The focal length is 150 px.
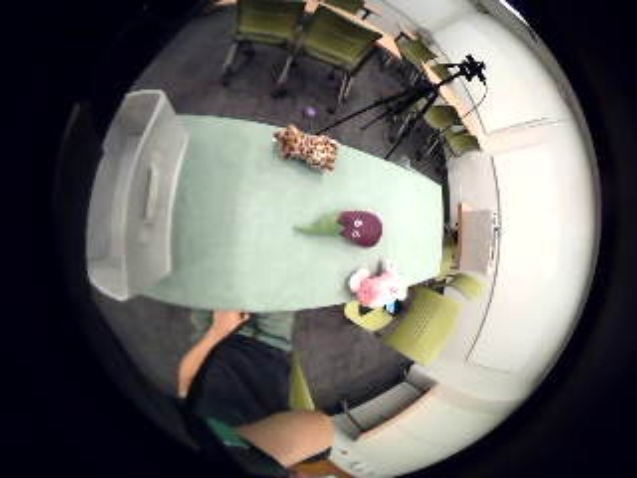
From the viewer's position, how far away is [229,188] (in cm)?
28.5

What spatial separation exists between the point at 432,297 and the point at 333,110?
5.529 ft

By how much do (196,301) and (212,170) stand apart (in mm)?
303

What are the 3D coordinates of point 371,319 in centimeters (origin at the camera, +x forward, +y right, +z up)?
(86.9, 31.4, -58.9)

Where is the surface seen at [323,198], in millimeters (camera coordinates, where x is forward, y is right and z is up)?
(369, 0, 80)

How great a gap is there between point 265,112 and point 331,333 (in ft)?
6.613

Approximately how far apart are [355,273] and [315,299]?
5.03 inches

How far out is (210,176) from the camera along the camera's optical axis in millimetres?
266

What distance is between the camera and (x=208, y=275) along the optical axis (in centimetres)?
27.1

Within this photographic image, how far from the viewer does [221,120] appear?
258 mm

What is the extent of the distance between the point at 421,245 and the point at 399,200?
0.233 metres

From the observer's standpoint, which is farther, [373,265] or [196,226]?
[373,265]

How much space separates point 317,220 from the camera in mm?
364

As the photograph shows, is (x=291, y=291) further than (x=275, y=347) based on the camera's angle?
No

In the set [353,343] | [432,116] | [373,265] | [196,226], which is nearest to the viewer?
[196,226]

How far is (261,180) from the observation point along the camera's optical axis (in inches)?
12.26

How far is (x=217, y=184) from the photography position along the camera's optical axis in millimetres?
274

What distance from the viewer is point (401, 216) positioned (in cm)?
48.6

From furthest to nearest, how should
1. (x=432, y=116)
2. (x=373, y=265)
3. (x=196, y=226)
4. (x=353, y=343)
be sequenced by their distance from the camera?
(x=353, y=343), (x=432, y=116), (x=373, y=265), (x=196, y=226)

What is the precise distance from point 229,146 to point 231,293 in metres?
0.336

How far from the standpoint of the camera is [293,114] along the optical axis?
38.85 inches

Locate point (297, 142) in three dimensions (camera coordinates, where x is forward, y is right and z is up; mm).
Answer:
(288, -55, 186)

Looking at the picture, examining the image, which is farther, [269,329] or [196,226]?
[269,329]
